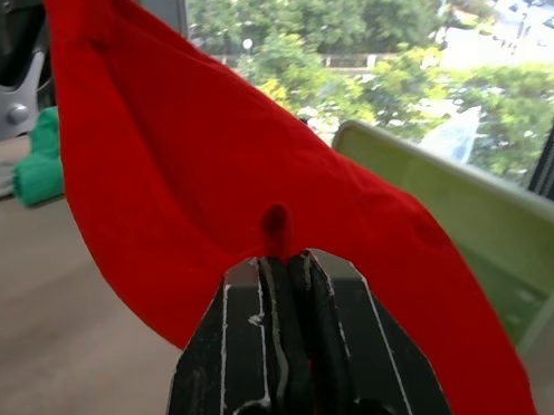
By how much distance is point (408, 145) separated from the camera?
44.6 cm

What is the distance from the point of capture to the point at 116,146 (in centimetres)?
14.7

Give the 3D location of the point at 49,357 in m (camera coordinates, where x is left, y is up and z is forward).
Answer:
(0.196, -0.130, 0.360)

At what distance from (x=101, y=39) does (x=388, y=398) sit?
0.553 feet

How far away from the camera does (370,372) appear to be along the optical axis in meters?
0.06

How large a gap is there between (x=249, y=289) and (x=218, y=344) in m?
0.01

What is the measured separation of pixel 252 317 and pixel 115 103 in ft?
0.38

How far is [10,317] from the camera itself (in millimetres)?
398

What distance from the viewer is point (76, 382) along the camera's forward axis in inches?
13.37

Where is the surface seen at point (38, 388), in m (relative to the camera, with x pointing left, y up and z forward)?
(0.193, -0.147, 0.337)

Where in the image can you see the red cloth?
[225, 174]

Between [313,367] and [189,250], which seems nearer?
[313,367]

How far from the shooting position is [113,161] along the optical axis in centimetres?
14.6

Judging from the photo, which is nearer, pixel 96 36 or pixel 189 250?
pixel 189 250

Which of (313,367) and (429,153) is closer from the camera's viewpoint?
(313,367)

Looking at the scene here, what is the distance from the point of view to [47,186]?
57.3cm

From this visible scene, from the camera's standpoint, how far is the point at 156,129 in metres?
0.16

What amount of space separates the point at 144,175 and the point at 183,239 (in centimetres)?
2.6
